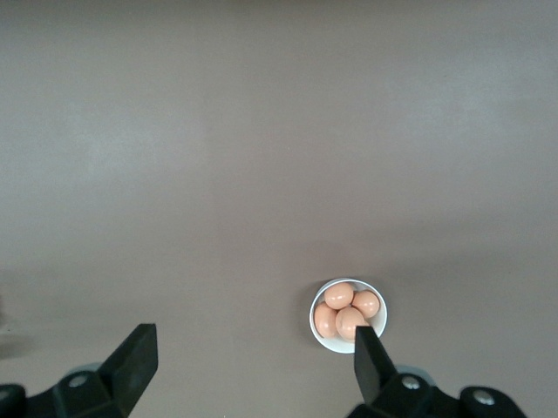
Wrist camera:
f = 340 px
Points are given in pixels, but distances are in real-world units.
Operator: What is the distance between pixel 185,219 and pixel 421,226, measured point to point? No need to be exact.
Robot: 380 mm
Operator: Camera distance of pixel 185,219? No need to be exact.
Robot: 538 mm
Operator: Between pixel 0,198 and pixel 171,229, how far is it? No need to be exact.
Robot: 274 mm
